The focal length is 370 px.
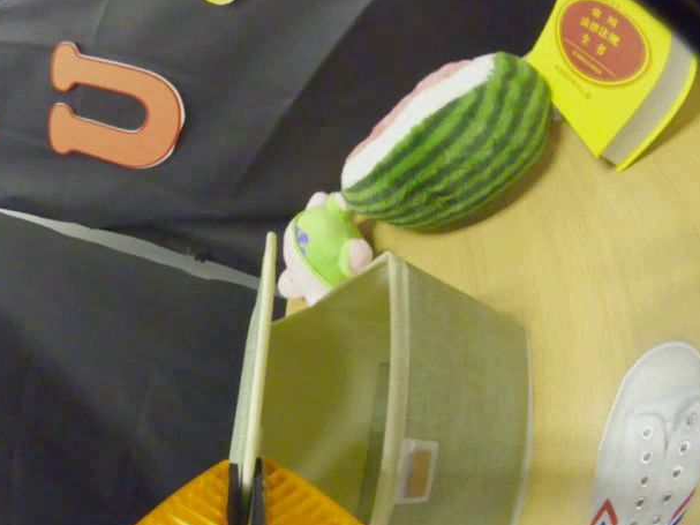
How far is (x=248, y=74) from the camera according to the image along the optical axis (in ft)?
1.721

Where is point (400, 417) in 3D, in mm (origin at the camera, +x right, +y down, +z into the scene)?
(30, 86, 171)

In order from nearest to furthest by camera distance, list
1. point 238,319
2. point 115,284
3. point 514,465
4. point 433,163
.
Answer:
point 514,465 → point 433,163 → point 115,284 → point 238,319

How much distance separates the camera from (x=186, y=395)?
79.2 centimetres

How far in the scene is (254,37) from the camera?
0.464m

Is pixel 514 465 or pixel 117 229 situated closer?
pixel 514 465

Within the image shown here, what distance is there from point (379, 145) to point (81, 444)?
0.914 meters

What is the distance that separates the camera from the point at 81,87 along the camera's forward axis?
1.600 feet

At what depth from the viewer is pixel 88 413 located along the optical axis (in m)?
0.637

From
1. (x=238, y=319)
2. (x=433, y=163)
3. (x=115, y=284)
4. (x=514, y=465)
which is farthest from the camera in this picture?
(x=238, y=319)

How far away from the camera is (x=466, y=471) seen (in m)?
0.187

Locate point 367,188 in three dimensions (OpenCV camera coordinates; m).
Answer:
(0.022, -0.092, 0.403)

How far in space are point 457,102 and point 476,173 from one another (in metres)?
0.081

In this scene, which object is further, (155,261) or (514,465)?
(155,261)

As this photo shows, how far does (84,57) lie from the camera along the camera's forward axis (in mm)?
432

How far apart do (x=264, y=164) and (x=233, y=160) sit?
0.204ft

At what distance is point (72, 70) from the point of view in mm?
447

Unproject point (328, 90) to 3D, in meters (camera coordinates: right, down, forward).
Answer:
(-0.014, -0.329, 0.559)

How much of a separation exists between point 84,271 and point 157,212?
0.894 ft

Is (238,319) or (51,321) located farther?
(238,319)

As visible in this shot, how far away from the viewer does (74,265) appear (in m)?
0.769

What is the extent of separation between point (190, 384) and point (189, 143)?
0.651 metres

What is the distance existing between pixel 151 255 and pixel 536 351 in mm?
970
